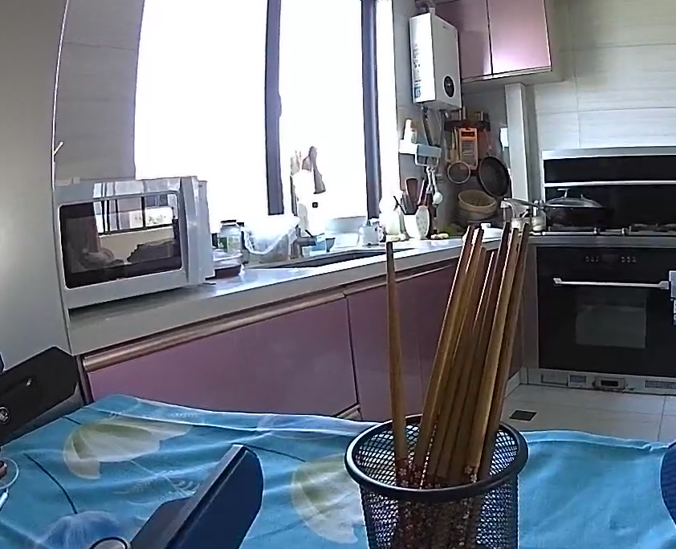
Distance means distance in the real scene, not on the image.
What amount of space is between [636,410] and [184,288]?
1.960 metres

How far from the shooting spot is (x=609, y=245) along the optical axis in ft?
6.831

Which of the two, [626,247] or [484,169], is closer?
[626,247]

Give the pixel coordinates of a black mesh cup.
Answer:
[438,528]

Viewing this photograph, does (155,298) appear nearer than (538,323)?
Yes

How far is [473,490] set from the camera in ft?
0.613

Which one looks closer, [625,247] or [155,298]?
[155,298]

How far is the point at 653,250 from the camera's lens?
1.942m

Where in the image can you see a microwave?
(132, 238)

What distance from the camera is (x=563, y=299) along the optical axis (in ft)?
7.428

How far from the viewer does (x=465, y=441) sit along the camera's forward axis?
0.245m

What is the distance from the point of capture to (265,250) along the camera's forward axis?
173.3cm

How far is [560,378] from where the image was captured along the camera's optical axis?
232.7 centimetres

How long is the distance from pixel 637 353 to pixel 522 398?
0.629m

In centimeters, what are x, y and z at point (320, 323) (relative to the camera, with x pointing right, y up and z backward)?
(-4.4, -12.1, -122.6)

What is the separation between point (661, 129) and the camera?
2.279 meters

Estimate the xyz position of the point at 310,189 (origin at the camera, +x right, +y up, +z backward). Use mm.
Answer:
(-105, 300, -1750)

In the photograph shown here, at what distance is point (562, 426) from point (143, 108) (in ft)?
6.743

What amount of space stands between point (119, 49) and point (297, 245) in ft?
3.157
